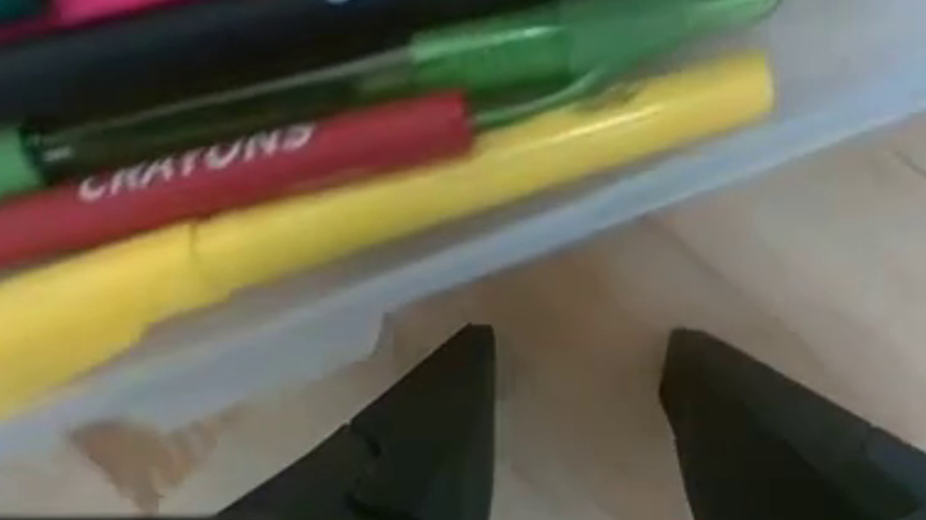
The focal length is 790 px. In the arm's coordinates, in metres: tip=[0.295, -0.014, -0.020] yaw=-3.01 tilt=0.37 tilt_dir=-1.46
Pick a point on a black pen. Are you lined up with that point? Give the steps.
Black pen: at (323, 15)
Going straight down, the gripper lands at: (586, 354)
Gap right in the picture ≈ -0.033 m
Gap up in the picture ≈ 0.042 m
Picture right, in the arm's axes = (cos(yaw), sin(yaw)) = (cos(-3.01), sin(-3.01)) = (-0.991, -0.131)
Picture up, in the arm's axes = (-sin(yaw), cos(yaw)) = (0.131, -0.991)
Move = gap right × picture right + gap up × picture up = -0.033 × (-0.991, -0.131) + 0.042 × (0.131, -0.991) = (0.038, -0.037) m
New position = tip + move = (0.295, -0.014) + (0.038, -0.037) = (0.333, -0.051) m
Distance to move = √(0.038² + (-0.037)²) = 0.053 m
Lined up (within 0.02 m)? 0.053 ≥ 0.02, so no
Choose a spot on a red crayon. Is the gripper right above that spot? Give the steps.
Red crayon: at (389, 137)
Going straight down, the gripper lands at: (586, 354)
Gap right in the picture ≈ -0.026 m
Gap up in the picture ≈ 0.028 m
Picture right, in the arm's axes = (cos(yaw), sin(yaw)) = (cos(-3.01), sin(-3.01)) = (-0.991, -0.131)
Picture up, in the arm's axes = (-sin(yaw), cos(yaw)) = (0.131, -0.991)
Move = gap right × picture right + gap up × picture up = -0.026 × (-0.991, -0.131) + 0.028 × (0.131, -0.991) = (0.029, -0.024) m
New position = tip + move = (0.295, -0.014) + (0.029, -0.024) = (0.324, -0.038) m
Distance to move = √(0.029² + (-0.024)²) = 0.038 m
Lined up (within 0.02 m)? 0.038 ≥ 0.02, so no
